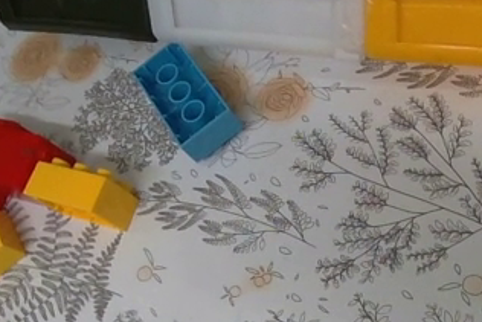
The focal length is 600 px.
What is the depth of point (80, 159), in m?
0.349
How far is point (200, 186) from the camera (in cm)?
31.3
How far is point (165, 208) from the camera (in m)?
0.315
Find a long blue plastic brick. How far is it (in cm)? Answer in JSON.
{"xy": [192, 109], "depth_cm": 31.1}
